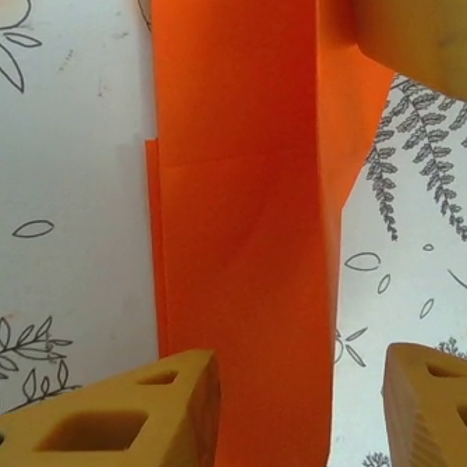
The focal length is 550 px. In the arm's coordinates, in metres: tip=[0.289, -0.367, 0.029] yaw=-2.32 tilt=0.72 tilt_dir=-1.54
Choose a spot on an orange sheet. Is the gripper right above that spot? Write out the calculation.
Orange sheet: at (271, 98)
Spot straight below the gripper: (254, 348)
Offset right in the picture ≈ 0.003 m
Offset up in the picture ≈ 0.050 m
Picture right, in the arm's axes = (cos(yaw), sin(yaw)) = (cos(-2.32), sin(-2.32)) = (-0.681, -0.732)
Picture up, in the arm's axes = (-sin(yaw), cos(yaw)) = (0.732, -0.681)
Move = offset right × picture right + offset up × picture up = 0.003 × (-0.681, -0.732) + 0.050 × (0.732, -0.681) = (0.035, -0.036) m
Target = tip + move = (0.289, -0.367) + (0.035, -0.036) = (0.324, -0.403) m
Distance to move = √(0.035² + (-0.036)²) = 0.050 m
Lined up (within 0.02 m)? 0.050 ≥ 0.02, so no
